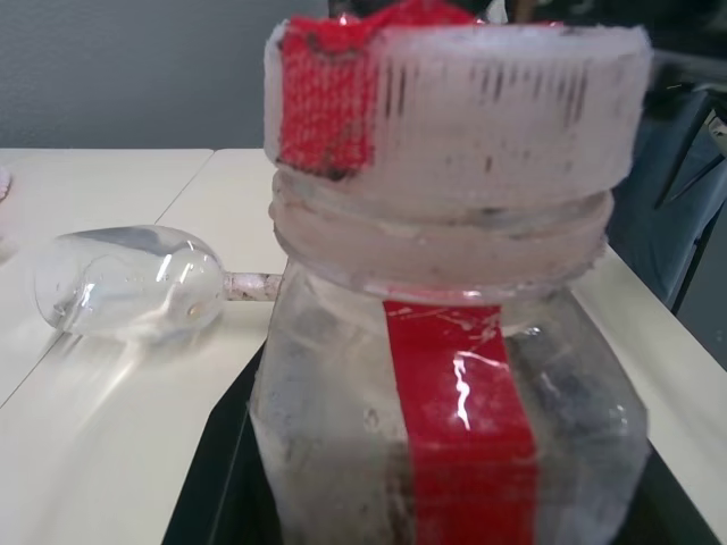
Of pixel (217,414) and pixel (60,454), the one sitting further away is pixel (60,454).
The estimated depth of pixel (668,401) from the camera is 9.4in.
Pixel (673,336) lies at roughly 11.1in from the camera.
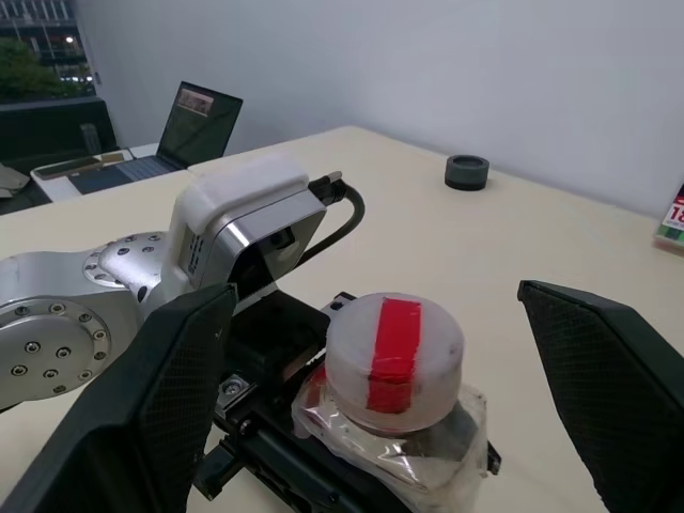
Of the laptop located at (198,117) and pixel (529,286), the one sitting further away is the laptop located at (198,117).
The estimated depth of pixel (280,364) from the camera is 6.2in.
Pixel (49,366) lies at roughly 7.7in from the camera.
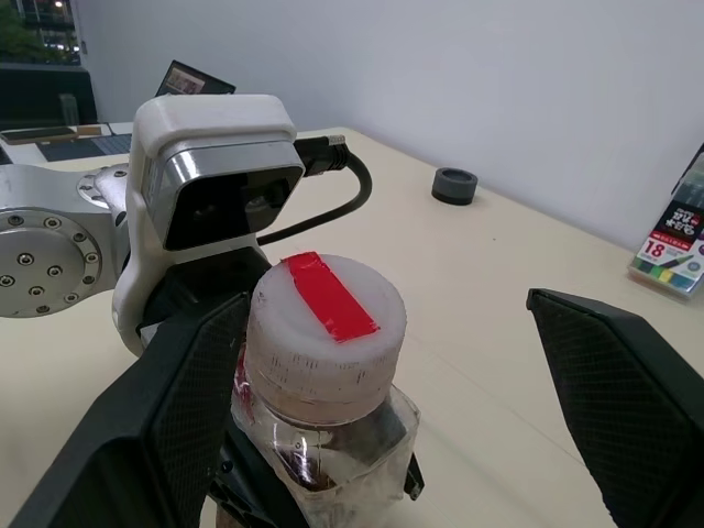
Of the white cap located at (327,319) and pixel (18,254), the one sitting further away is pixel (18,254).
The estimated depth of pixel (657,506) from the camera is 2.5in.
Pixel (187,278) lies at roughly 6.2in from the camera.
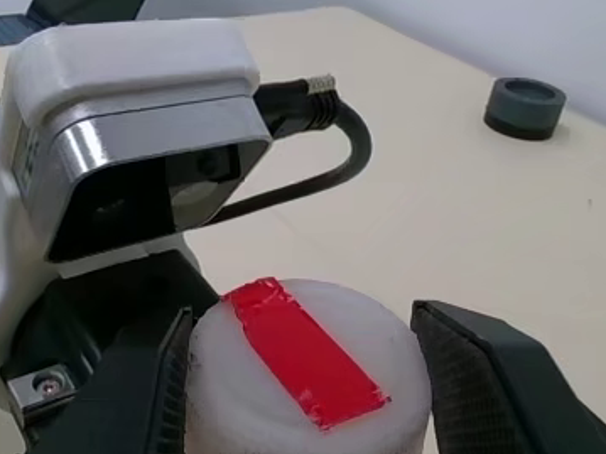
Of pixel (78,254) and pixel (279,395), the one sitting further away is pixel (78,254).
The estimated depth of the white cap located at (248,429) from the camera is 3.4in.
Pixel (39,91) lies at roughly 4.5in from the camera.
